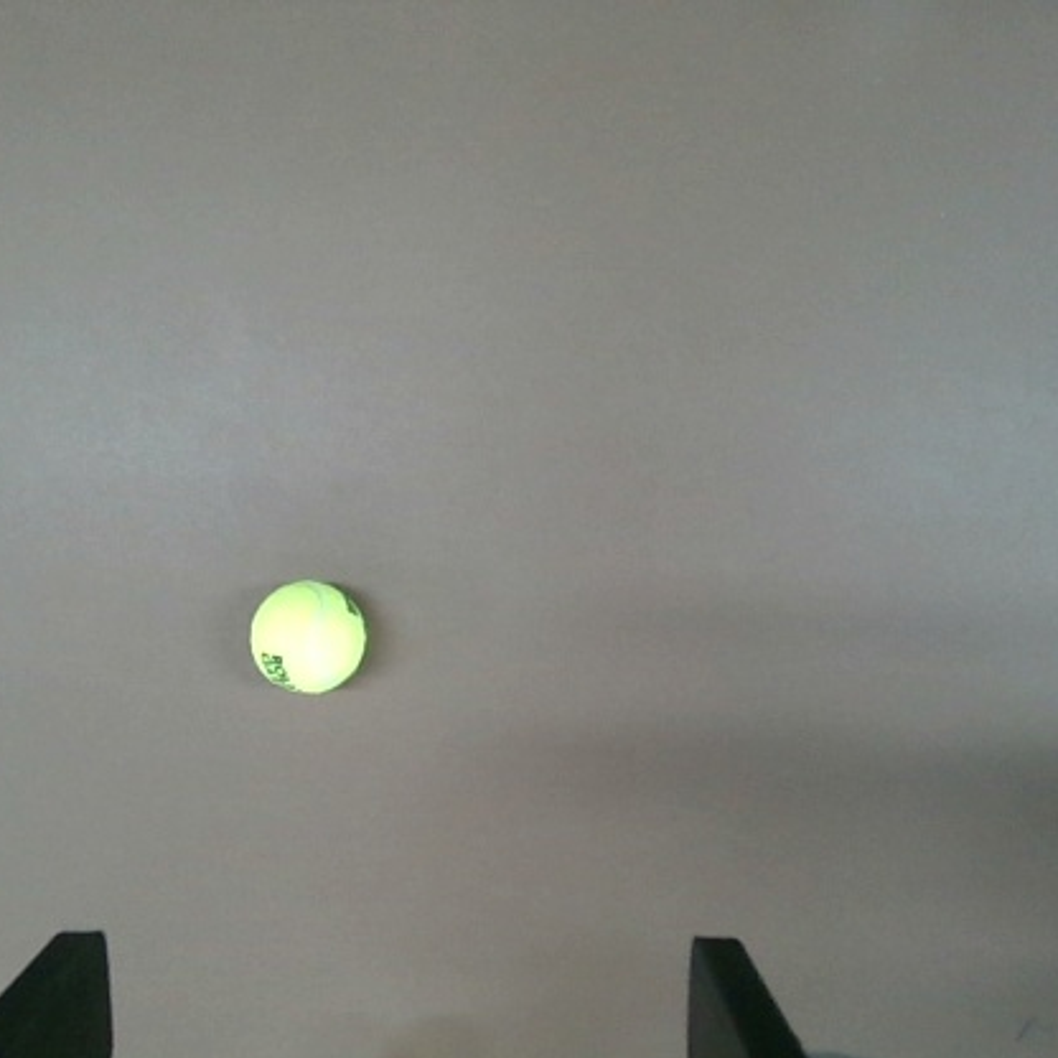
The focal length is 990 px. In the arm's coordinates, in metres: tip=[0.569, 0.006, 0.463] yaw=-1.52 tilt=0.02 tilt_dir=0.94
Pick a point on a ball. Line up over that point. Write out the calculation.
Ball: pixel (309, 634)
Spot straight below the gripper: (455, 661)
Error right in the image ≈ -0.085 m
Error up in the image ≈ 0.024 m
Image right, in the arm's axes = (cos(yaw), sin(yaw)) = (cos(-1.52), sin(-1.52)) = (0.051, -0.999)
Image up, in the arm's axes = (-sin(yaw), cos(yaw)) = (0.999, 0.051)
Move = error right * image right + error up * image up = -0.085 * (0.051, -0.999) + 0.024 * (0.999, 0.051) = (0.020, 0.086) m
Target = tip + move = (0.569, 0.006) + (0.020, 0.086) = (0.589, 0.092) m
Length of the move = sqrt(0.020^2 + 0.086^2) = 0.088 m
Lined up already (within 0.02 m)? 0.088 >= 0.02, so no
